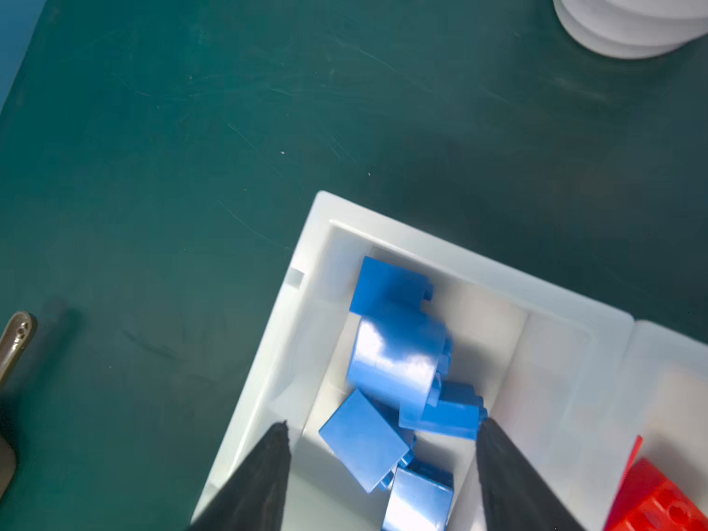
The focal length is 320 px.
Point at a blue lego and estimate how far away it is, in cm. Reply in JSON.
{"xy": [418, 507], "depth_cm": 16.6}
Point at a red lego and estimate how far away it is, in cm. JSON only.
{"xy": [659, 528], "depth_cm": 14.3}
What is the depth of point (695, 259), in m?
0.166
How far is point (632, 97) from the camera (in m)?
0.178
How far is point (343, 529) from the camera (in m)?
0.178
